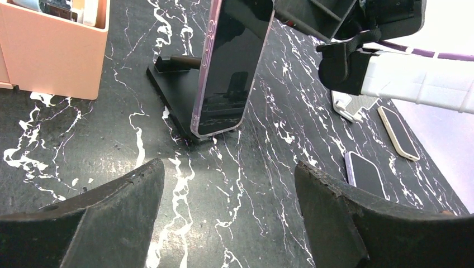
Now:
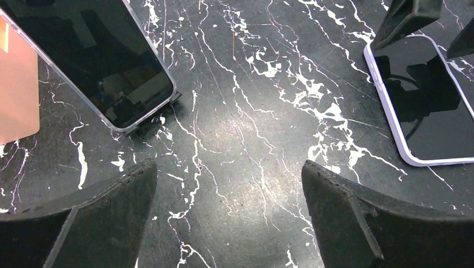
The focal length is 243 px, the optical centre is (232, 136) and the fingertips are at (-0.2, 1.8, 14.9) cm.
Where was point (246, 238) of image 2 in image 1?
[272, 256]
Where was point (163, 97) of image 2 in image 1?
[231, 124]
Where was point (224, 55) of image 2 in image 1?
[260, 113]
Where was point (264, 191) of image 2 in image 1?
[284, 223]
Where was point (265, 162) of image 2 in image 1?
[285, 202]
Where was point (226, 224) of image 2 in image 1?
[259, 242]
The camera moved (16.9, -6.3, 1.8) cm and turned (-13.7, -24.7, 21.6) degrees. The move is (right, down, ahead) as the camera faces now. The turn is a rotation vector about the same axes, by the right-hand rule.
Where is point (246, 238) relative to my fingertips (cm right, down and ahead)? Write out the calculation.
Match in image 1: (272, 256)
Lens distortion: small
Corrected for the turn = (272, 256) rotated by (13.7, 24.7, -21.6) degrees = (425, 162)
Disparity in x = 425 - 246 = 179 px
Pixels from centre = 425 - 232 = 193 px
Depth = (focal length × move right - pixels from centre × move ahead) / disparity = (243 × 16.9 - 193 × 1.8) / 179 = (4106.7 - 347.4) / 179 = 3759.3 / 179 = 21.0 cm
Right of the camera = (x - centre x) × depth / focal length = (246 - 232) × 21.0 / 243 = 1.2 cm
Down from the camera = (y - centre y) × depth / focal length = (238 - 136) × 21.0 / 243 = 8.8 cm
Offset = (right, down, depth) - fingertips = (1.2, 8.8, 21.0) - (-0.2, 1.8, 14.9) = (1.4, 7.0, 6.1) cm
Between the fingers? no
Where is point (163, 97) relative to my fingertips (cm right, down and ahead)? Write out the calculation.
Match in image 1: (231, 124)
Lens distortion: small
Corrected for the turn = (231, 124) rotated by (13.7, 24.7, -21.6) degrees = (325, 40)
Disparity in x = 325 - 163 = 162 px
Pixels from centre = 325 - 232 = 93 px
Depth = (focal length × move right - pixels from centre × move ahead) / disparity = (243 × 16.9 - 93 × 1.8) / 162 = (4106.7 - 167.4) / 162 = 3939.3 / 162 = 24.3 cm
Right of the camera = (x - centre x) × depth / focal length = (163 - 232) × 24.3 / 243 = -6.9 cm
Down from the camera = (y - centre y) × depth / focal length = (97 - 136) × 24.3 / 243 = -3.9 cm
Offset = (right, down, depth) - fingertips = (-6.9, -3.9, 24.3) - (-0.2, 1.8, 14.9) = (-6.7, -5.7, 9.4) cm
Between the fingers? no
